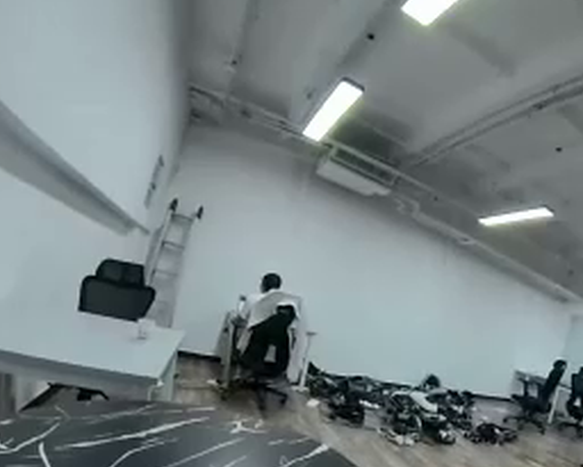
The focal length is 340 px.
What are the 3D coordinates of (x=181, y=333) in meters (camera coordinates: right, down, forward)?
(-0.613, 0.502, 1.913)

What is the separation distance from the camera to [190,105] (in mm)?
4523

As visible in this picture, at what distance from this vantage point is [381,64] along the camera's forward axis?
334.1cm

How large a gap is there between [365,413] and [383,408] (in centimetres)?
31.6

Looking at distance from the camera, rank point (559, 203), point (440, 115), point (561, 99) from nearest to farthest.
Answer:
point (561, 99), point (440, 115), point (559, 203)

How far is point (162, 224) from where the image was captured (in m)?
4.52

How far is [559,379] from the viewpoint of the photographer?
11.065 ft

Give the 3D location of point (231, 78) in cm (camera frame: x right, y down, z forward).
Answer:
(-63.6, -151.3, 367.3)

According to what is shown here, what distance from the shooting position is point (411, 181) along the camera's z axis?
14.376ft

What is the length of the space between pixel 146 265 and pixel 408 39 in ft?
11.81

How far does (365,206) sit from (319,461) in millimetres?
4738

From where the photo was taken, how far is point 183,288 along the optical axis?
4.48 metres

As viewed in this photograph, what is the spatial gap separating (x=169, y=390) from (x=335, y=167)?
346.6 cm

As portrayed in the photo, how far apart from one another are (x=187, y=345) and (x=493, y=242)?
473.6cm

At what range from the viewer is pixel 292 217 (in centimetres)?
493.2

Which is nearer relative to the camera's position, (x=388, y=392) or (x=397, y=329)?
(x=388, y=392)

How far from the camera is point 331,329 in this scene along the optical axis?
475.5 cm

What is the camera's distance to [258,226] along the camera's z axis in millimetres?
4820

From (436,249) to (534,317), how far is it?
269.2 centimetres

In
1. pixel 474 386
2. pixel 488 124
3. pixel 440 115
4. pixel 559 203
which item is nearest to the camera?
pixel 488 124

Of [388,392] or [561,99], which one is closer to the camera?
[561,99]

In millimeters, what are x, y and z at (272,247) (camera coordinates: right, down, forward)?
(-251, 175, 4801)

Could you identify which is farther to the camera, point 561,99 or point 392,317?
point 392,317
